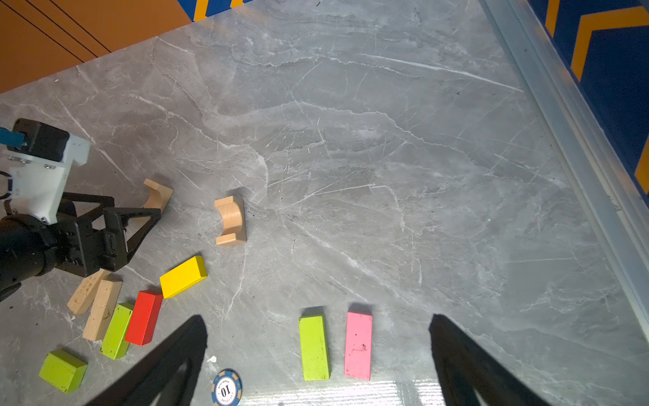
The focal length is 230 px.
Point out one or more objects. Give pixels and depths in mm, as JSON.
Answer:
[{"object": "round token", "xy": [226, 388], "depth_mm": 279}]

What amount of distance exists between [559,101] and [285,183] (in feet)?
1.271

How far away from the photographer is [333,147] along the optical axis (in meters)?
0.337

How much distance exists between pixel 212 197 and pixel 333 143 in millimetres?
203

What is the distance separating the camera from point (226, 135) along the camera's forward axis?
0.382m

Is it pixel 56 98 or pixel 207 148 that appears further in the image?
pixel 56 98

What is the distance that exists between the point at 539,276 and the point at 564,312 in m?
0.036

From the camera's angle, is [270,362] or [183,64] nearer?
[270,362]

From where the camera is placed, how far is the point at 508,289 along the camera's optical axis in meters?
0.251

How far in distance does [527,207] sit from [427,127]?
147 mm

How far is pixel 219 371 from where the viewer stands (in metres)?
0.289

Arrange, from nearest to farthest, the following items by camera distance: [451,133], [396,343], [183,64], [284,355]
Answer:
1. [396,343]
2. [284,355]
3. [451,133]
4. [183,64]

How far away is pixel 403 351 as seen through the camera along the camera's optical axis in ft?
0.837

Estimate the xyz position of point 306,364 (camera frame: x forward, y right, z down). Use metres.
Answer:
(0.258, -0.012, 0.178)

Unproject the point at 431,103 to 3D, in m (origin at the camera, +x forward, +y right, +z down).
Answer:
(0.324, 0.163, -0.125)

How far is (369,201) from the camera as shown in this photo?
30.6 cm

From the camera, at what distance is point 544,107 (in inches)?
11.64

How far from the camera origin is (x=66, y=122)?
473 mm
